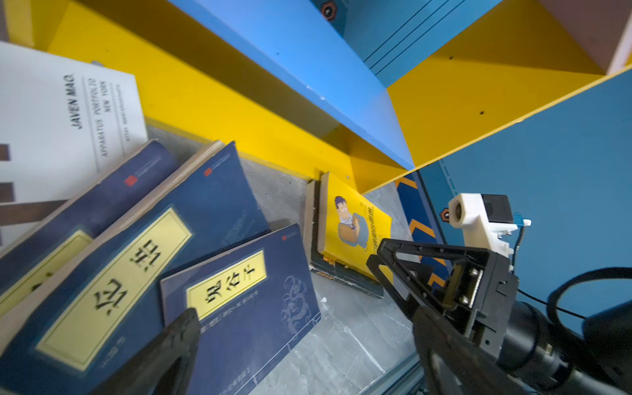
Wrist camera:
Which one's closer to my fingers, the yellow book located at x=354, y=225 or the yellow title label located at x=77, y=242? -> yellow title label
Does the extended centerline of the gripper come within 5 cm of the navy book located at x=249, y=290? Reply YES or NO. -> NO
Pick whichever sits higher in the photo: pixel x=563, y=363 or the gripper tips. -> the gripper tips
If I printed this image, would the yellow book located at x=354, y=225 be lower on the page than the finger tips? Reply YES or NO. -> NO
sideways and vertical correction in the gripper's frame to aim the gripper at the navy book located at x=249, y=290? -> 5.8 cm left, 9.6 cm down
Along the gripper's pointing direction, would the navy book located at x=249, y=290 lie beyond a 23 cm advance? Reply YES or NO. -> NO
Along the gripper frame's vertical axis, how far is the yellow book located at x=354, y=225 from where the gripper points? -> 14.8 cm down
